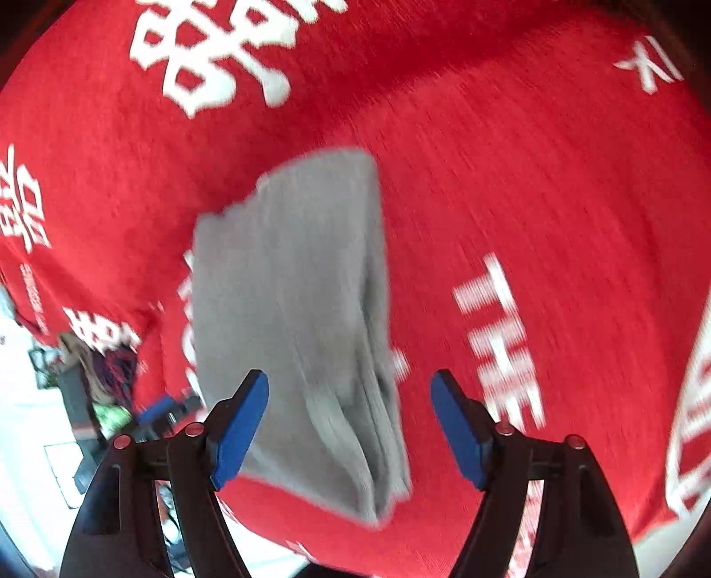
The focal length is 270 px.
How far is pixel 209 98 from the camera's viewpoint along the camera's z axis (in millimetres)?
169

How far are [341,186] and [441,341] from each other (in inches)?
4.96

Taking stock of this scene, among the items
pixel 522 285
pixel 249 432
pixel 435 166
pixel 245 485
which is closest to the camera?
pixel 249 432

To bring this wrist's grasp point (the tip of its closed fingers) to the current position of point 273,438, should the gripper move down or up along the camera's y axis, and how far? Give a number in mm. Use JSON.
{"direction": "down", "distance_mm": 68}

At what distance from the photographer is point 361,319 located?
6.60 inches

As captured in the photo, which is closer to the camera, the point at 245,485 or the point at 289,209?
the point at 289,209

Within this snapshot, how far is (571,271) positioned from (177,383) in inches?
23.31

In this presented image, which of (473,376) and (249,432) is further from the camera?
(473,376)

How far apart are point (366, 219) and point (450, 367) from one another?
0.110 meters

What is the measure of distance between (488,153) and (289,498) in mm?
377

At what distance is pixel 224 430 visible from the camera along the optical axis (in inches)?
2.93

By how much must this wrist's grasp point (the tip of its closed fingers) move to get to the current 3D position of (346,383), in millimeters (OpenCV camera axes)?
(-4, 12, 31)

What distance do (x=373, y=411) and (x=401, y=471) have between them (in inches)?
2.06

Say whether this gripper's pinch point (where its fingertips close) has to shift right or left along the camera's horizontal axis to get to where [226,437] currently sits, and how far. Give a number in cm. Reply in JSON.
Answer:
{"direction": "left", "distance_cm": 4.0}

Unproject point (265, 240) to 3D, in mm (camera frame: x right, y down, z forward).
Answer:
(-72, -52, 219)

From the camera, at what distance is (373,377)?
161mm

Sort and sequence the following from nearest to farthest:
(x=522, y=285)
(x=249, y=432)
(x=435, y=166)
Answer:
(x=249, y=432) < (x=522, y=285) < (x=435, y=166)

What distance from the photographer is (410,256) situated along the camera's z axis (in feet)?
0.623

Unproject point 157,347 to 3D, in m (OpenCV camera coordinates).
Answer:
(-0.510, 0.119, 0.588)

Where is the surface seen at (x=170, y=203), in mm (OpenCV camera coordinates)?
(-221, -121, 269)

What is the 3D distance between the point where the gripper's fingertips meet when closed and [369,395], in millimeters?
36

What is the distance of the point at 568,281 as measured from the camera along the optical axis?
5.16 inches

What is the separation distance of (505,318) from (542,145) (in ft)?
0.452

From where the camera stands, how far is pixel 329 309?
6.84 inches

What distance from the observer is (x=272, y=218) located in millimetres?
216

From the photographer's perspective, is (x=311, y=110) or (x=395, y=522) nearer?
(x=395, y=522)

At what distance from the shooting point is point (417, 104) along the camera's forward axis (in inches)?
7.58
